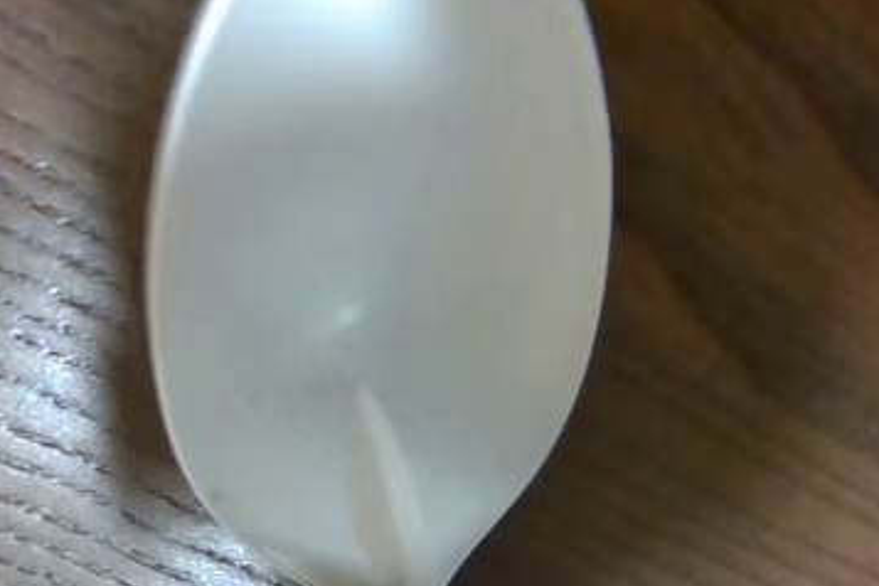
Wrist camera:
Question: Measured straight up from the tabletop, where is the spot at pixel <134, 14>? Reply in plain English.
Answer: It's 0.0 inches up.

